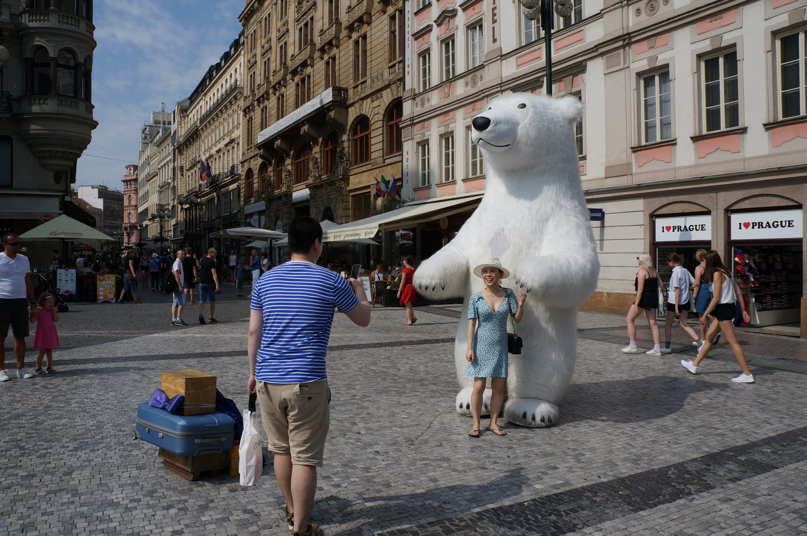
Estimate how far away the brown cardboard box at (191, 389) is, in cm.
387.9
